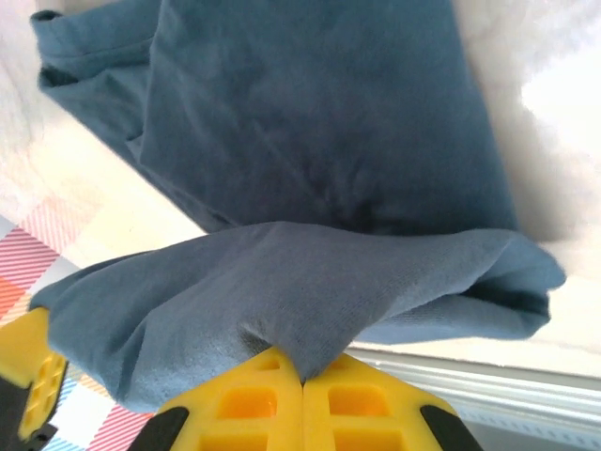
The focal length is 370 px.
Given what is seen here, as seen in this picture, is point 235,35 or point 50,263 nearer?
point 235,35

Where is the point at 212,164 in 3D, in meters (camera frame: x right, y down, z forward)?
(-0.049, -0.036, 0.216)

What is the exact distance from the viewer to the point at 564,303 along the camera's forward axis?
20.8 cm

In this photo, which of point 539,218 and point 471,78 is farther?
point 539,218

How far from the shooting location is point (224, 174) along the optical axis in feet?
0.715

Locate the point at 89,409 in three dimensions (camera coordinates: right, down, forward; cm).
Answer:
(-39.3, 34.7, 69.5)

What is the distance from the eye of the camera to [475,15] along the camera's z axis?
0.118 metres

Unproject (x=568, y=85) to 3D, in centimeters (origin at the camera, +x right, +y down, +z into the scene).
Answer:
(9.2, -4.7, 12.3)

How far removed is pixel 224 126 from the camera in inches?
7.64

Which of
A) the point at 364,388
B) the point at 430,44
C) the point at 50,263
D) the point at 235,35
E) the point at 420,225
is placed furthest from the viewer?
the point at 50,263

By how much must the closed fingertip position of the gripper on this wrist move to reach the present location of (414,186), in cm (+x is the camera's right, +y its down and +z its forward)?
(5.3, -5.4, 7.6)

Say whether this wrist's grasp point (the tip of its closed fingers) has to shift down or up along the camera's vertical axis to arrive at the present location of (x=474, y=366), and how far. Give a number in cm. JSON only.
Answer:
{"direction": "down", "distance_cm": 8.7}

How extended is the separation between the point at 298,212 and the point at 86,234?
15.35 inches

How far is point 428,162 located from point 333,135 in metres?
0.044

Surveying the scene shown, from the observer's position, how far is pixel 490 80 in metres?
0.132

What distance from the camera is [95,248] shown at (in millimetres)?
526

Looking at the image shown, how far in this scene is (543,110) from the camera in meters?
0.132

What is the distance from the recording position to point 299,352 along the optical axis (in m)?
0.079

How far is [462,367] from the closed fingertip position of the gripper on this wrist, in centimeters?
29.5

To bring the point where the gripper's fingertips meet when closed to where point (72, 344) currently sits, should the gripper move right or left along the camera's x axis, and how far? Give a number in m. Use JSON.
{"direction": "left", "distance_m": 0.113}

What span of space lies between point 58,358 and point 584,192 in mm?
275

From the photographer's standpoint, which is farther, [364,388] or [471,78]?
[471,78]

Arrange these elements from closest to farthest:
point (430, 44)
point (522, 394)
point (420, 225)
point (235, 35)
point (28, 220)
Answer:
1. point (430, 44)
2. point (235, 35)
3. point (420, 225)
4. point (522, 394)
5. point (28, 220)

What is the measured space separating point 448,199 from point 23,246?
0.754 m

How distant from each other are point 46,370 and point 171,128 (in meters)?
0.148

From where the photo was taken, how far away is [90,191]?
366mm

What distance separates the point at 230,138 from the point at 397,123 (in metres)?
0.090
